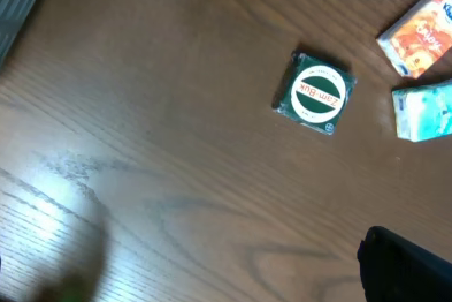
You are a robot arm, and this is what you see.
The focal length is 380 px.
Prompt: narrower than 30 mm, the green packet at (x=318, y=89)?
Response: No

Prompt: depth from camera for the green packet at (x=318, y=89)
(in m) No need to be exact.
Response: About 0.36 m

